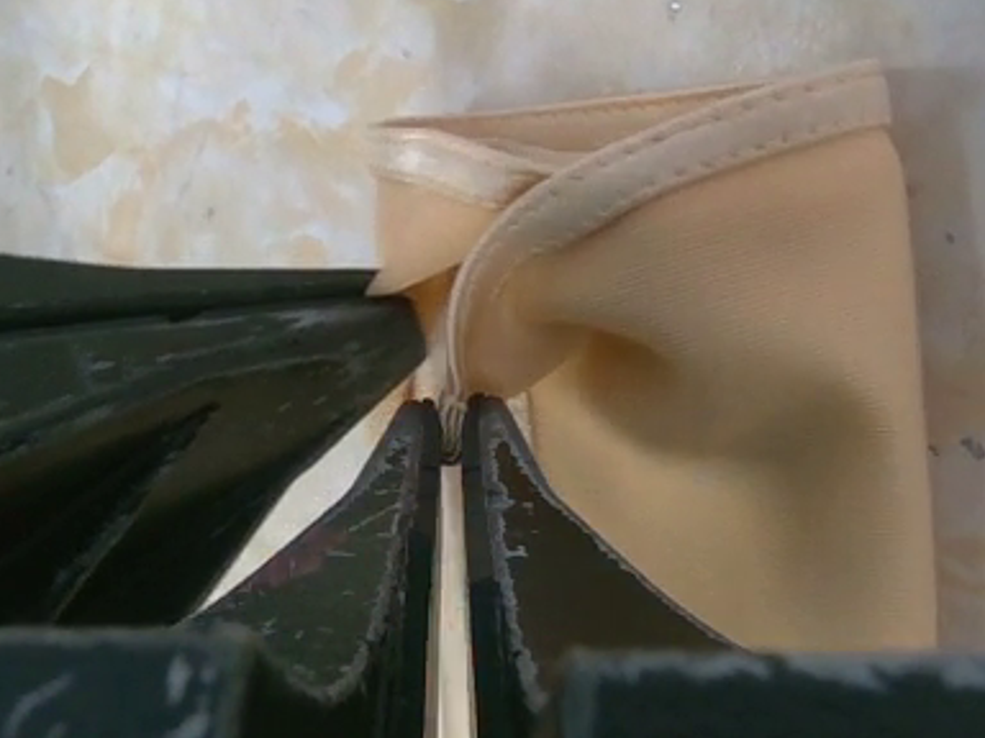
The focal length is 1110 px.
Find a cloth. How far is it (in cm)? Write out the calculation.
Position in the image: (650, 242)
Edge pixels: (443, 392), (916, 354)
Size in pixels = √((916 - 443)² + (392 - 354)²) = 475 px
True size ≈ 5.9 cm
Depth = focal length · true size / size in pixels = 1110 · 5.9 / 475 = 13.8 cm
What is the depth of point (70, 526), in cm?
12.5
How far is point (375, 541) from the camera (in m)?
0.09
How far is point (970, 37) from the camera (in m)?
0.13
